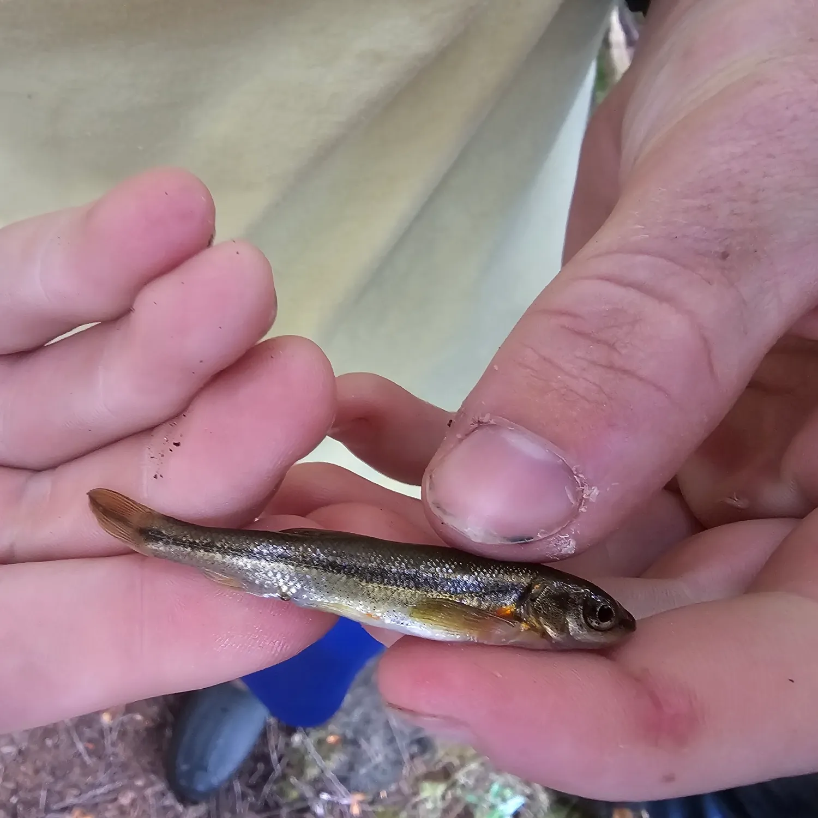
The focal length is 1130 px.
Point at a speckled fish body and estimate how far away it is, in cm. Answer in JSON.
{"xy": [384, 579], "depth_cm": 12.5}
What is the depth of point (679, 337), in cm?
11.6
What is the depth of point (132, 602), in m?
0.13
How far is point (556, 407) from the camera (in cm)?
11.5
